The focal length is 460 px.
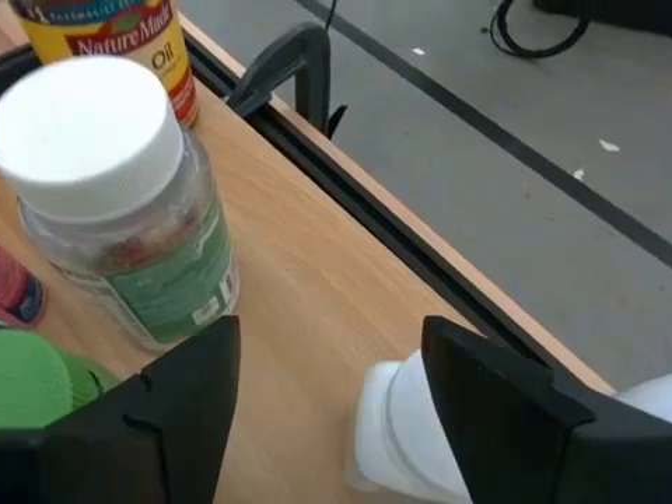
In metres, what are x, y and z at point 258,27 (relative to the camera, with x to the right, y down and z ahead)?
(-0.306, -0.882, 1.758)

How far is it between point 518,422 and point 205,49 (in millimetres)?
362

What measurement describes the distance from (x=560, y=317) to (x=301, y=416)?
3.846 feet

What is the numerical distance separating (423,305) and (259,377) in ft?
0.278

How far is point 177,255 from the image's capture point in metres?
0.146

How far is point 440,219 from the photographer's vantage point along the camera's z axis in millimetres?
1336

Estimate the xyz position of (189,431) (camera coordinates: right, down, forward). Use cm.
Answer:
(-2.3, 2.8, 6.8)

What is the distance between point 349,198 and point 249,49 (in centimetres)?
161.0

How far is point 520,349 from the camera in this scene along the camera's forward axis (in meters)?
0.238

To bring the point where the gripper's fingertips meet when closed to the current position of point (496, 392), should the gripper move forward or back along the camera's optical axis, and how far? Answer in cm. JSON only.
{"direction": "back", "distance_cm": 3.2}

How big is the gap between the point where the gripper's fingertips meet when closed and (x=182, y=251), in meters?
0.065

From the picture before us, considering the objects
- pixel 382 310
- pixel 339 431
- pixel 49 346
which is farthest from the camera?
pixel 382 310

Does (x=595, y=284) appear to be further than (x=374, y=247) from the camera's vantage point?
Yes

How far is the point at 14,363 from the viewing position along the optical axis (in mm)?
101

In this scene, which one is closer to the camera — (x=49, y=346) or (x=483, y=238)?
(x=49, y=346)

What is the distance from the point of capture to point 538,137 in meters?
1.519

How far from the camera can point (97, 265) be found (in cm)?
13.3

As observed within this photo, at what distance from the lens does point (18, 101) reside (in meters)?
0.118

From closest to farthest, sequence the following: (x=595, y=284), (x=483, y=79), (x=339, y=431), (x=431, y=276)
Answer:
(x=339, y=431)
(x=431, y=276)
(x=595, y=284)
(x=483, y=79)

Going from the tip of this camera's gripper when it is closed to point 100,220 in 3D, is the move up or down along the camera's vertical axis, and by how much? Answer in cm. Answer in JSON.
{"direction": "up", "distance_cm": 2.8}

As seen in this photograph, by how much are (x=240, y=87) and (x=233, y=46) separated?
61.90 inches

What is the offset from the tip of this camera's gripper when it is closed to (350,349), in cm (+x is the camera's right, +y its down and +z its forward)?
(0.6, 2.5, 10.0)

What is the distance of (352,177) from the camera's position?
0.302 meters

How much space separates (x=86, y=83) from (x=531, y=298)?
4.114ft

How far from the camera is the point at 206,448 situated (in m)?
0.077

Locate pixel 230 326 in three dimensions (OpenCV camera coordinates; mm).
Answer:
(-23, 16, 96)

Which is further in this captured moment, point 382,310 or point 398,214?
point 398,214
